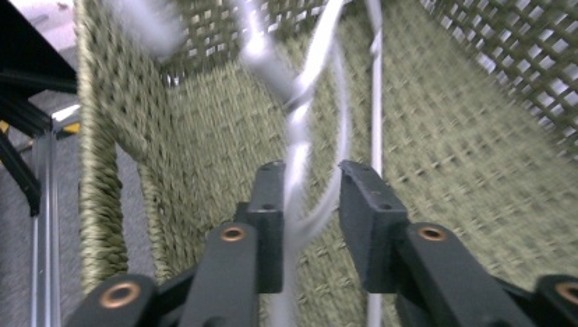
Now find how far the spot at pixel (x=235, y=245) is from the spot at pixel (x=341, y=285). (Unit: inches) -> About 5.4 inches.
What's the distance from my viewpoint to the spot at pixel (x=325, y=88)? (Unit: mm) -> About 255 millimeters.
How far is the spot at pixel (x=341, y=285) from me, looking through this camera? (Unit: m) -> About 0.186 meters.
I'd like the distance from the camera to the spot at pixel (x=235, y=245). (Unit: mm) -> About 69 millimeters.
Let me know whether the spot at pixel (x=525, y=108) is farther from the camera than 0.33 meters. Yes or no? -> No.
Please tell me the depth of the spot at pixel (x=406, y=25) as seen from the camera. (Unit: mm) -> About 274 millimeters.
